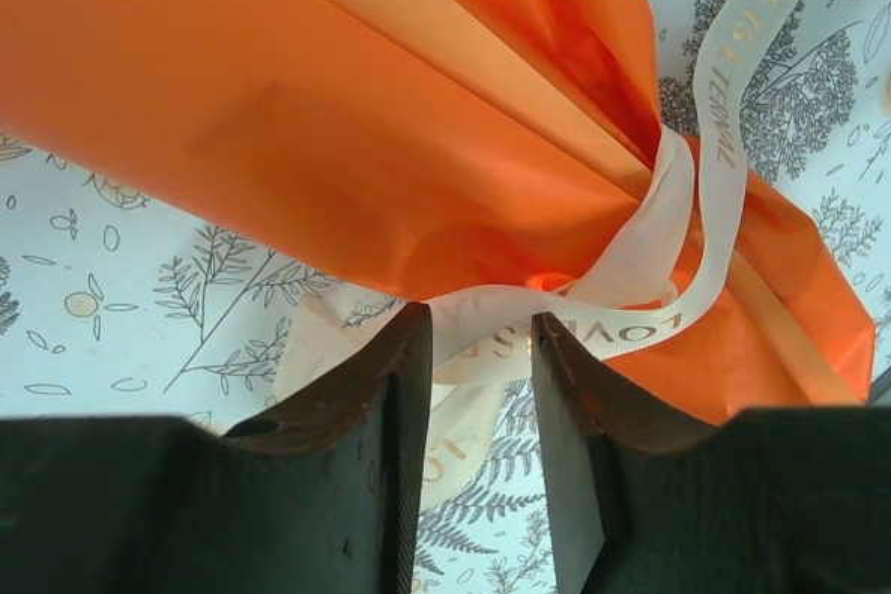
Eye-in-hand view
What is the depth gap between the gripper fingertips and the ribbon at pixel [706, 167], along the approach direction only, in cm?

4.3 centimeters.

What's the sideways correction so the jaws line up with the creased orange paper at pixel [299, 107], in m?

Left: 0.038 meters.

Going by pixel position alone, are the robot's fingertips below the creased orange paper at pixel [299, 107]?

Yes.

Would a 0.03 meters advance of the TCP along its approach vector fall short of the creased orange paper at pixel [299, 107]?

No.

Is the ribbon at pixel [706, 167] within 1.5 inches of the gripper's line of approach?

No.

